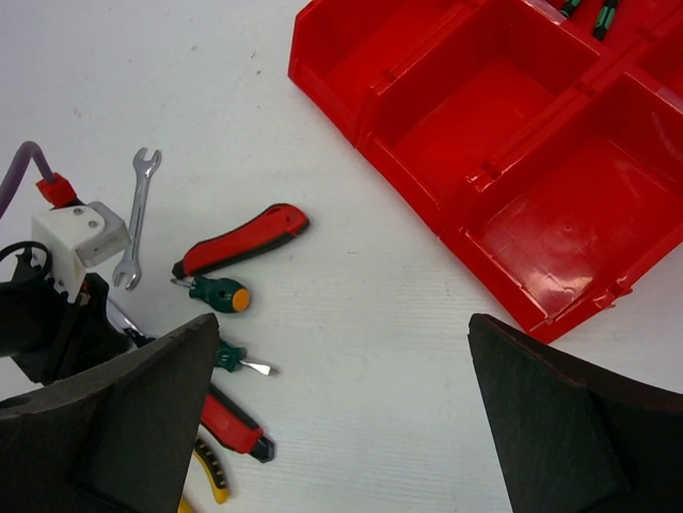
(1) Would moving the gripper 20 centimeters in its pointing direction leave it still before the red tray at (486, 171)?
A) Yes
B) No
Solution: B
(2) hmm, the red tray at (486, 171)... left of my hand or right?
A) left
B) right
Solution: B
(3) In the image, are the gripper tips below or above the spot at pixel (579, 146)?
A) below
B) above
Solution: A
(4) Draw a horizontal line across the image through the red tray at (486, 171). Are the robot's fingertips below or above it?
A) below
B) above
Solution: A
